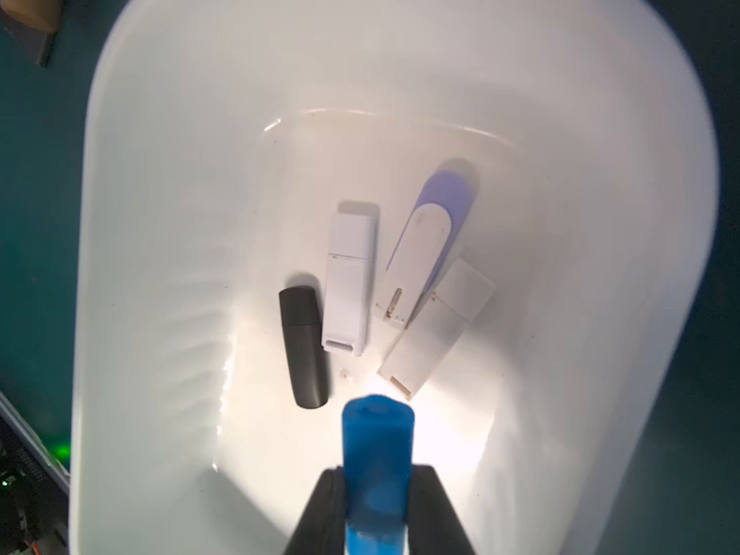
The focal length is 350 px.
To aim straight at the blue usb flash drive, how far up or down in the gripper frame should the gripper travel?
up by 0.8in
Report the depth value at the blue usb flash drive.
3.3in
